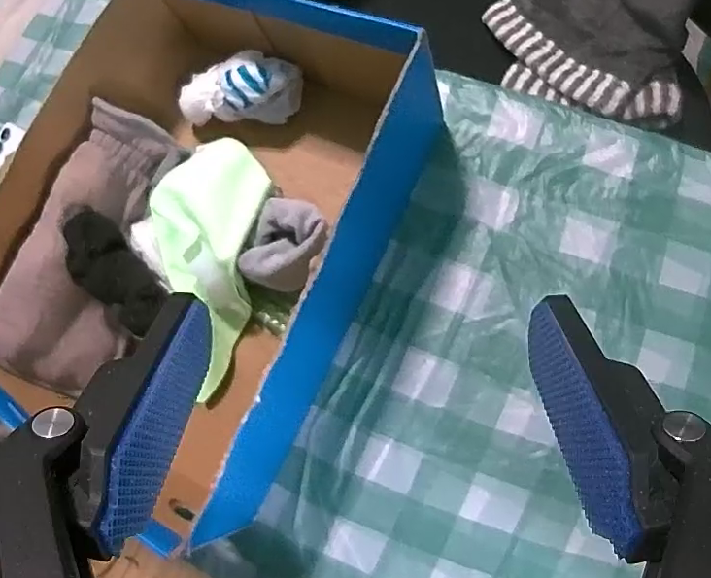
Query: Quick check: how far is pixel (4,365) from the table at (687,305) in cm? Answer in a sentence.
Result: The 3D distance between pixel (4,365) and the table at (687,305) comes to 45.5 cm.
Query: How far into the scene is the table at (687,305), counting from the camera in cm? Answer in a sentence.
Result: The table at (687,305) sits 34.1 cm from the camera.
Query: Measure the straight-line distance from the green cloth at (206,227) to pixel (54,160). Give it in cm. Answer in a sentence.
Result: The distance of the green cloth at (206,227) from pixel (54,160) is about 12.9 cm.
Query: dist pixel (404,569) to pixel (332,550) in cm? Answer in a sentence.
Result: distance from pixel (404,569) to pixel (332,550) is roughly 4.7 cm
